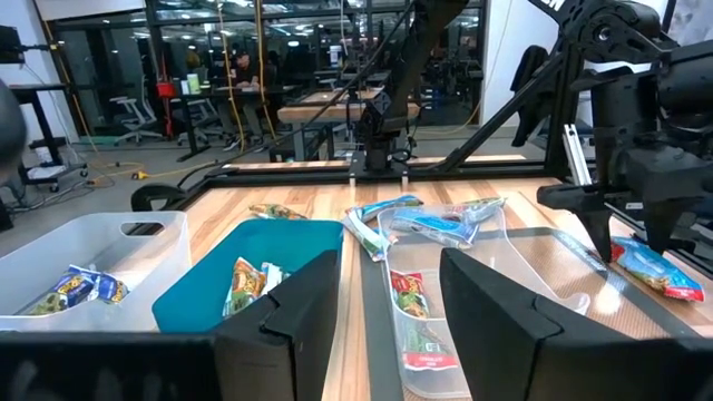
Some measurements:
How far does the teal bin seen at (285, 243) sit to either side of the jaws? 10.1 centimetres to the left
i need the depth for the teal bin seen at (285, 243) 44.1 centimetres
